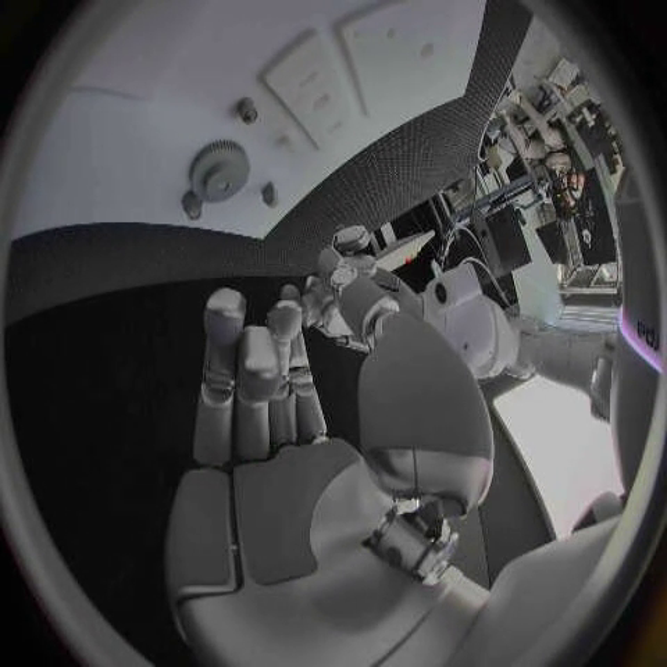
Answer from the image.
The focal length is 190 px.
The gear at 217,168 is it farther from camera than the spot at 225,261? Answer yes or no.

No

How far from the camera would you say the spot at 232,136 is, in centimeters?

11.9 centimeters

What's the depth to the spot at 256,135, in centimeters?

13.2 centimeters

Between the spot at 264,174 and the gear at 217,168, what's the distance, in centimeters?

6.9 centimeters

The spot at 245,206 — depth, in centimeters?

21.6 centimeters

